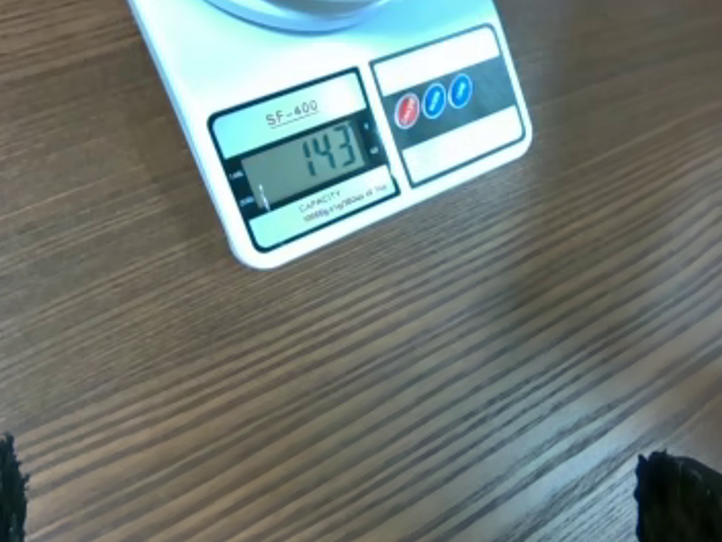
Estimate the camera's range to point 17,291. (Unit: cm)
23.2 centimetres
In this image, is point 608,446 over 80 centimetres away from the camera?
no
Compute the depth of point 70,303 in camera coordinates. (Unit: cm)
23.9 centimetres
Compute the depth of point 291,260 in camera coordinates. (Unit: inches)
10.7 inches
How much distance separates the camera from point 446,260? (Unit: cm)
30.2 centimetres
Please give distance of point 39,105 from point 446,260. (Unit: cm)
17.8 centimetres
